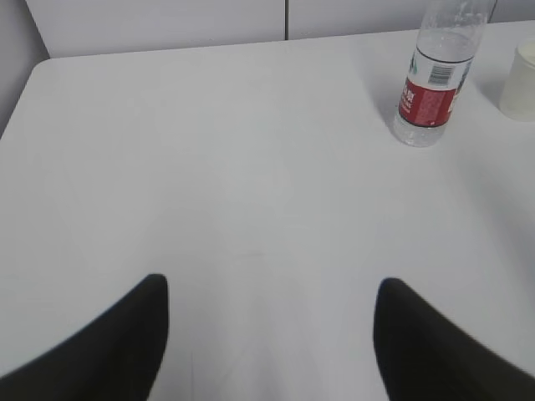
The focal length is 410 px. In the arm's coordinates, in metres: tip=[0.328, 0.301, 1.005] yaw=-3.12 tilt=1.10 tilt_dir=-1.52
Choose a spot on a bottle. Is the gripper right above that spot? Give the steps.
Bottle: at (454, 24)
Spot straight below the gripper: below the picture
Error right in the picture ~ 0.169 m
Error up in the picture ~ 0.326 m
Picture right, in the arm's axes = (cos(yaw), sin(yaw)) = (cos(-3.12), sin(-3.12)) = (-1.000, -0.022)
Picture up, in the arm's axes = (-sin(yaw), cos(yaw)) = (0.022, -1.000)
Move = error right * picture right + error up * picture up = 0.169 * (-1.000, -0.022) + 0.326 * (0.022, -1.000) = (-0.162, -0.330) m
Target = tip + move = (0.328, 0.301) + (-0.162, -0.330) = (0.166, -0.029) m
Distance to move = sqrt((-0.162)**2 + (-0.330)**2) = 0.368 m
Lined up (within 0.02 m)? 0.368 >= 0.02, so no
